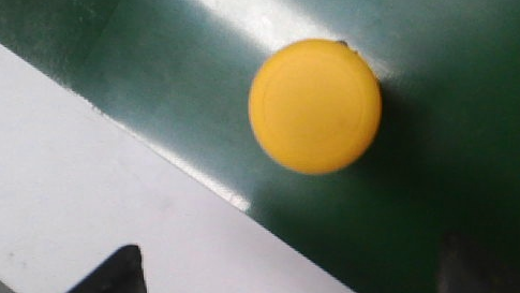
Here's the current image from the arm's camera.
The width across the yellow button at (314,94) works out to 0.038 m.
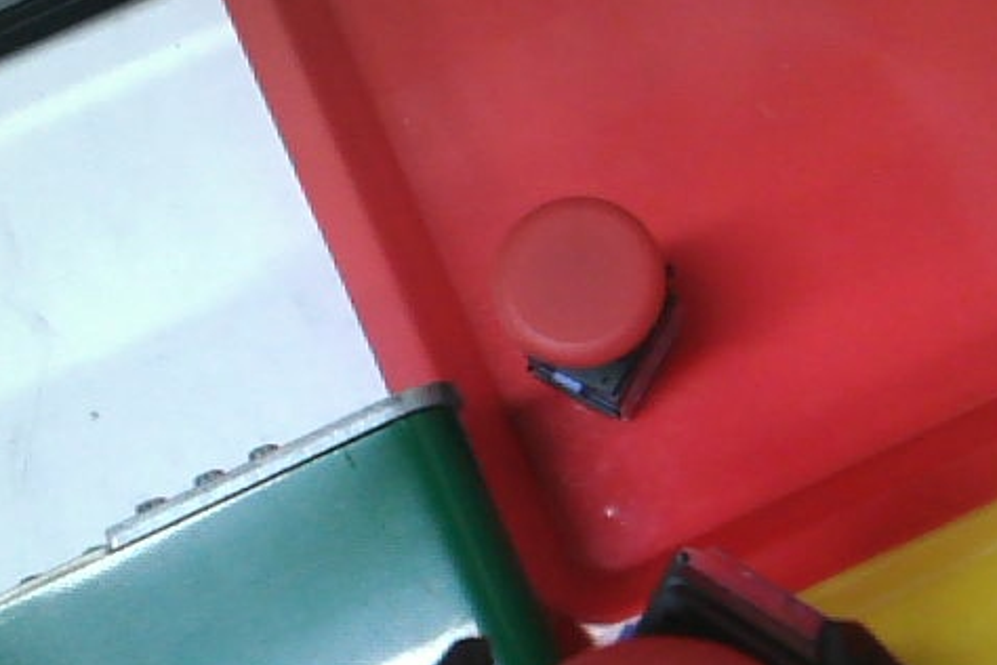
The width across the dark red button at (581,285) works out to 0.037 m.
